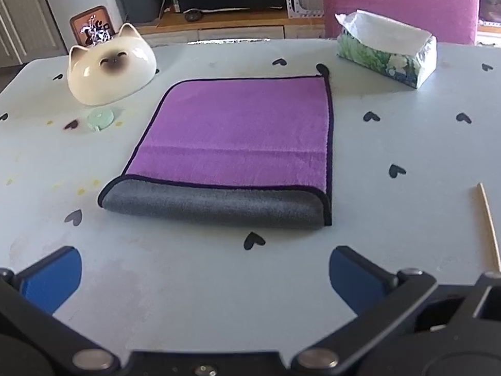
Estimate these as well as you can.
Would swinging the camera right bring the tissue box at (401,51) closer to the middle of the image?
yes
Suppose the planner flips the frame vertically. Which side, right or left, holds the white cat-shaped ceramic bowl at (110,70)?
left
